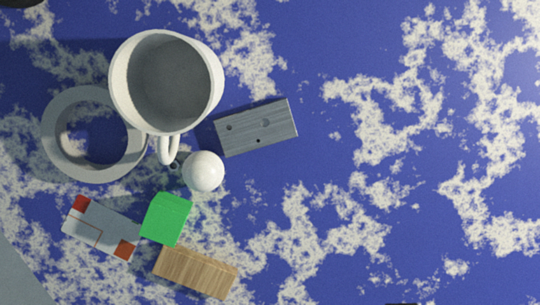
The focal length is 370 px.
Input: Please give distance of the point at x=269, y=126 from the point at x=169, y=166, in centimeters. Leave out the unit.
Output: 12.2
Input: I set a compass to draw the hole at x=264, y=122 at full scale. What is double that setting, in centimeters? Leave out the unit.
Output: 1.0
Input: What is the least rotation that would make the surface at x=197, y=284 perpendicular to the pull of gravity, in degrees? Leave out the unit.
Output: 0
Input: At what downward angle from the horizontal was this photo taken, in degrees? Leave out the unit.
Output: 76
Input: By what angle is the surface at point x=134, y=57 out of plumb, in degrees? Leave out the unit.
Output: 0
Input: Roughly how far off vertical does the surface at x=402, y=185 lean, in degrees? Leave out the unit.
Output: 90
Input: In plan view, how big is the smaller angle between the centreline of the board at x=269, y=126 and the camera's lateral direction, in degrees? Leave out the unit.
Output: 17
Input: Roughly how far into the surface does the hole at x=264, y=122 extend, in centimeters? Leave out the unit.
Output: 0.3
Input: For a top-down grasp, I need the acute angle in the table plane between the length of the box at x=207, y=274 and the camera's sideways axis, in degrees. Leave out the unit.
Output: 25
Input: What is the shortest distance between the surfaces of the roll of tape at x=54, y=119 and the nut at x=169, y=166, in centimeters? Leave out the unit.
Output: 2.9
